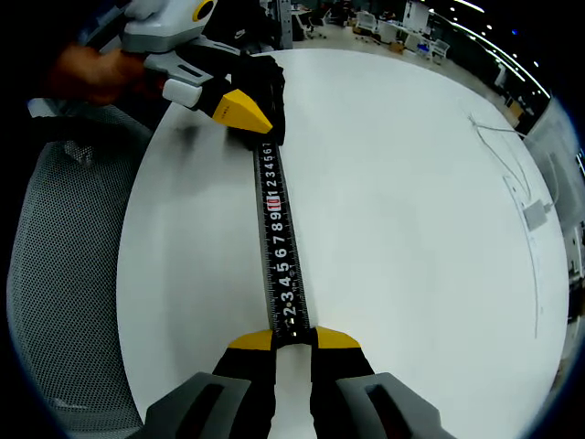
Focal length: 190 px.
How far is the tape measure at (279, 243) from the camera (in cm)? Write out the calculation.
Physical size ≈ 2.1 cm
Edges: (261, 246), (294, 241)
Apparent size = √((294 - 261)² + (246 - 241)²) = 33 px
Distance = focal length × physical size / apparent size = 190 × 2.1 / 33 = 12.1 cm
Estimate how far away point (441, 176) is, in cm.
17.0
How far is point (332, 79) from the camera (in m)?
0.239
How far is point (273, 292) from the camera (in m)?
0.114
